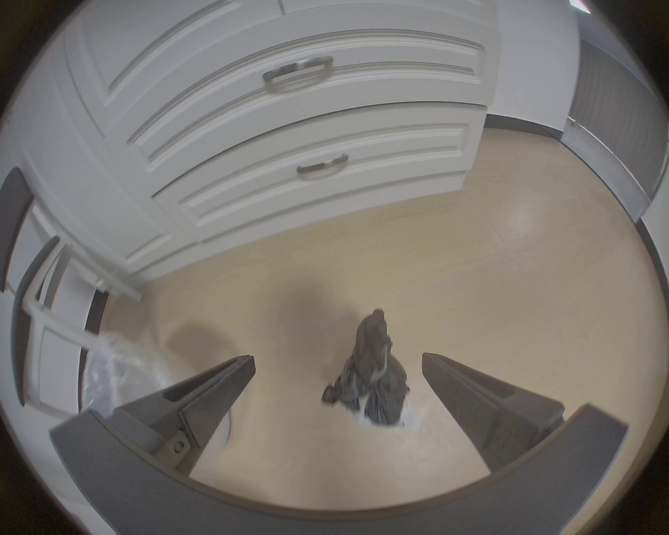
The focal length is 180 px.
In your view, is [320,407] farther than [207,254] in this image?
No

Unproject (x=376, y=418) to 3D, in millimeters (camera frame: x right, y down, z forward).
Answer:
(38, 136, 133)

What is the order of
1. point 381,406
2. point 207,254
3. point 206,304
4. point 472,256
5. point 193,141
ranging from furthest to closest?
point 207,254 → point 206,304 → point 472,256 → point 193,141 → point 381,406

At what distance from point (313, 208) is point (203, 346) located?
44.8 cm

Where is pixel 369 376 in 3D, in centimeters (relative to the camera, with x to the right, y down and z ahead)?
(3.2, 9.9, 14.9)

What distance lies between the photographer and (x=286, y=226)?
1.588 ft

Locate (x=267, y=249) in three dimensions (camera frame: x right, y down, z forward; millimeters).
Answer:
(-183, -50, 477)

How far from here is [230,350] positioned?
351 millimetres

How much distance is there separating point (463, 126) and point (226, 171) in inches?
20.51

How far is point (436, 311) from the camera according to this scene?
0.312 metres

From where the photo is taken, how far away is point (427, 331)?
0.298 m

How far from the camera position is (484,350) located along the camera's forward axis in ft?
0.834

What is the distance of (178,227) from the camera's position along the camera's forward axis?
0.382 meters

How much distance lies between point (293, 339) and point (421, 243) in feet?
1.150

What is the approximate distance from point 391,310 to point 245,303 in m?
0.334

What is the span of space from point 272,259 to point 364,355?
14.46 inches

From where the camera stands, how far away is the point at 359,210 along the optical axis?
18.93 inches

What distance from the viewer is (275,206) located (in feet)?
1.337

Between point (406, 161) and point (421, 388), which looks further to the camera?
point (406, 161)

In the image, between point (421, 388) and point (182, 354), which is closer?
point (421, 388)

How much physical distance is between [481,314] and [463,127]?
40.5cm

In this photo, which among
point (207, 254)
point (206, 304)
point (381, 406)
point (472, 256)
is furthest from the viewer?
point (207, 254)

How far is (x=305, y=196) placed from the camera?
403 millimetres
